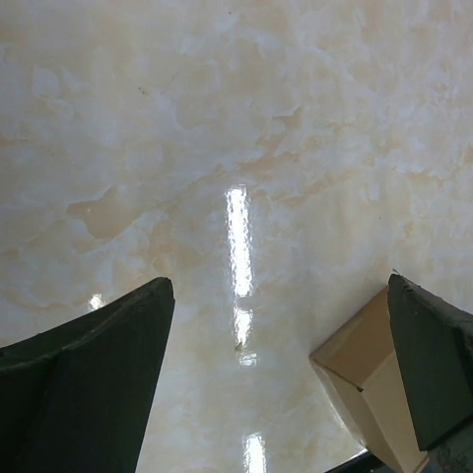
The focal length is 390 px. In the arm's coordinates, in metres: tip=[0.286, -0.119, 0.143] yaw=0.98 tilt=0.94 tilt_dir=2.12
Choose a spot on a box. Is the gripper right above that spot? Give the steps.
Box: pixel (355, 364)
Where the gripper would land: (186, 257)
Error right in the picture: about 0.115 m
Error up in the picture: about -0.083 m
Picture right, in the arm's axes = (cos(yaw), sin(yaw)) = (cos(0.98), sin(0.98)) = (0.557, 0.830)
Picture up, in the arm's axes = (-sin(yaw), cos(yaw)) = (-0.830, 0.557)
Move = error right * picture right + error up * picture up = 0.115 * (0.557, 0.830) + (-0.083) * (-0.830, 0.557) = (0.133, 0.049) m
Goal = tip + move = (0.286, -0.119) + (0.133, 0.049) = (0.419, -0.070) m
Length of the move = sqrt(0.133^2 + 0.049^2) = 0.142 m
Lined up (within 0.02 m)? 0.142 >= 0.02, so no
